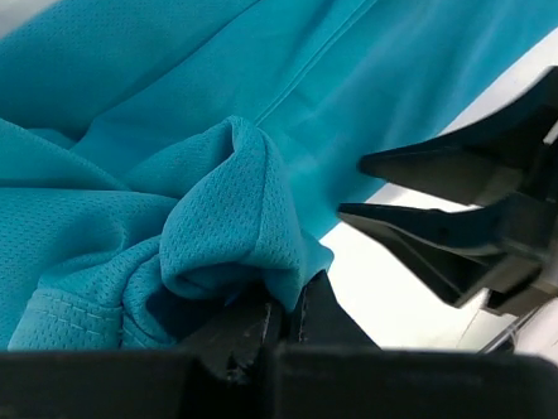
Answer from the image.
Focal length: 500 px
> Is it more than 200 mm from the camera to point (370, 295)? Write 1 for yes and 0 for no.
1
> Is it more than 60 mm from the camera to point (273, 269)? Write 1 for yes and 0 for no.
1
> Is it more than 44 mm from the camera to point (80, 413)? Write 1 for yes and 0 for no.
0
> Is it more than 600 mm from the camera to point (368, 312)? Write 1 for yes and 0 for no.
0
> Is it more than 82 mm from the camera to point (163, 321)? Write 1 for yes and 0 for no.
1
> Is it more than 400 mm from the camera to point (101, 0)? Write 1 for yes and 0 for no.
0
